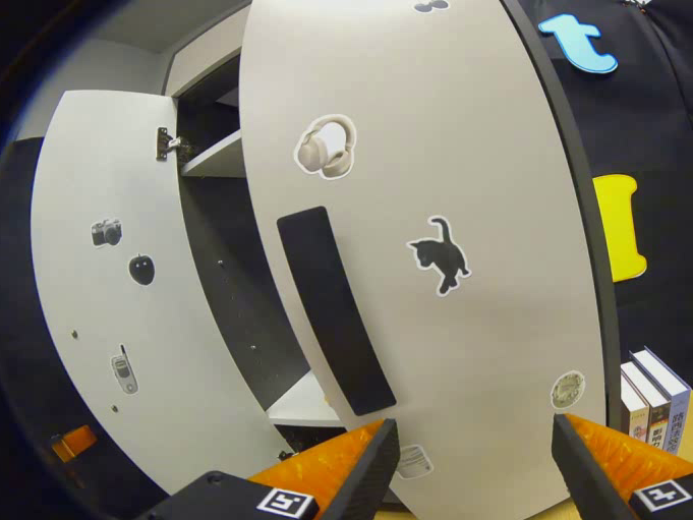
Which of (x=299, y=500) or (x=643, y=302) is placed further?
(x=643, y=302)

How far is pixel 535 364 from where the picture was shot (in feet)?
0.79

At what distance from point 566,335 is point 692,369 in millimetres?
915

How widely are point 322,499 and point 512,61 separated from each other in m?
0.36

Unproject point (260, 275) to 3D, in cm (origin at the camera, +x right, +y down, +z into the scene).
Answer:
(-16.1, 2.8, 58.0)

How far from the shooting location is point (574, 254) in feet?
0.74

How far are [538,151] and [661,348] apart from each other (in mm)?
860

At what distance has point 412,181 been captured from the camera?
0.775ft

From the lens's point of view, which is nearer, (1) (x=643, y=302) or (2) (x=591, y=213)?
(2) (x=591, y=213)

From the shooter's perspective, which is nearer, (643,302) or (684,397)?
(684,397)

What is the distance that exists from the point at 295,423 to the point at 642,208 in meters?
0.91

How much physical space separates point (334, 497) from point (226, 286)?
1.500ft

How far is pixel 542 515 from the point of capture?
310 mm

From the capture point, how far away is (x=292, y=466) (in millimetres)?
99

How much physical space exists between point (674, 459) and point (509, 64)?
1.096 ft

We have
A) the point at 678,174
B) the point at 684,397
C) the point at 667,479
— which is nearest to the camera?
the point at 667,479

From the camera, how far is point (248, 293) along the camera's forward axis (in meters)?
0.54

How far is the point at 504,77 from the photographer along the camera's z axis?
220 mm

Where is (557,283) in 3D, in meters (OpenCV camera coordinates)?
(0.175, 0.022, 0.231)

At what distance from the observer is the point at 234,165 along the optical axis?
1.650 feet

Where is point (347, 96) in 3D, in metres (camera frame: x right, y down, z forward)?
(-0.011, -0.146, 0.231)

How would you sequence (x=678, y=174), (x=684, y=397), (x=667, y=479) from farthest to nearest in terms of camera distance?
(x=678, y=174)
(x=684, y=397)
(x=667, y=479)

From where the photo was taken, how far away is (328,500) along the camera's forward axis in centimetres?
7.6
